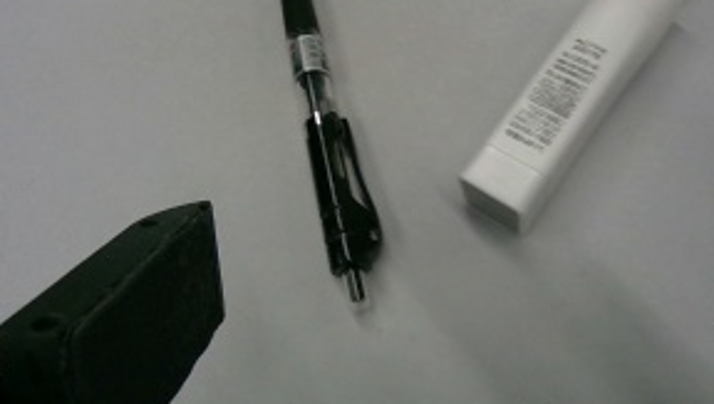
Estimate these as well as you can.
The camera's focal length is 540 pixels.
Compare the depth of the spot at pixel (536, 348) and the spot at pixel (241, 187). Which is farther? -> Of the spot at pixel (536, 348) and the spot at pixel (241, 187), the one with the larger depth is the spot at pixel (241, 187).
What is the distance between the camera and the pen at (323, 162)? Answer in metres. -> In this image, the depth of the pen at (323, 162) is roughly 0.157 m.
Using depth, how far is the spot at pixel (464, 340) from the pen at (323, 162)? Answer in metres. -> A straight line from the spot at pixel (464, 340) to the pen at (323, 162) would be 0.063 m long.
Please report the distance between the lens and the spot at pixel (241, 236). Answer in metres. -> The image puts the spot at pixel (241, 236) at a depth of 0.166 m.
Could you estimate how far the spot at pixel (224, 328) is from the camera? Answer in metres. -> The spot at pixel (224, 328) sits 0.156 m from the camera.
